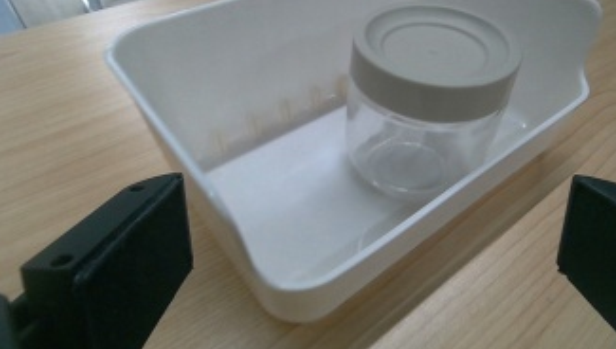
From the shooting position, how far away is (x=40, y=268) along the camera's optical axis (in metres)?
0.06

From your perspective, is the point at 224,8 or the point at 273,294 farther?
the point at 224,8

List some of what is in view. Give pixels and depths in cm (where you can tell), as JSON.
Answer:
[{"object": "white plastic bin", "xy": [222, 59], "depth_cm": 23.3}, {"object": "clear jar", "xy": [431, 99]}]

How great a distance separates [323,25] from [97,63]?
207 millimetres

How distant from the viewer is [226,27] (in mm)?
224

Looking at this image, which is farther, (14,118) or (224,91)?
(14,118)

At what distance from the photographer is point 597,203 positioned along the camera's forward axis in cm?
7.9

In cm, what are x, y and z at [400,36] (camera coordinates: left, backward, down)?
(-4.6, -20.0, -6.8)

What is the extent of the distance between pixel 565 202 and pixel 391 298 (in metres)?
0.13

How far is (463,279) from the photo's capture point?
206 millimetres

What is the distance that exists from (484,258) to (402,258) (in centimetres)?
4.4

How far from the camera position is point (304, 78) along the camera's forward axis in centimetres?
27.2

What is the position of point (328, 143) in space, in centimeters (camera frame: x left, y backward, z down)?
(-1.4, -27.3, -2.1)

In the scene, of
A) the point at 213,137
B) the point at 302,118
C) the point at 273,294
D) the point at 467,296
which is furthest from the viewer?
the point at 302,118

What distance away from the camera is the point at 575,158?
258 millimetres

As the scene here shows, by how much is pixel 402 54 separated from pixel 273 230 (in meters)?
0.12

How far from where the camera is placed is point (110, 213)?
78 mm

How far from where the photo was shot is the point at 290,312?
0.553 feet
